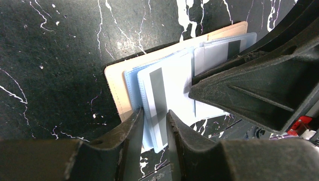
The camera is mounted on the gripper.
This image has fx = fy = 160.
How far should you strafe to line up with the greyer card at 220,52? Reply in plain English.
For the greyer card at 220,52: 6.4 cm to the right.
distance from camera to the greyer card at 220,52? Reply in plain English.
It's roughly 15.7 cm from the lens.
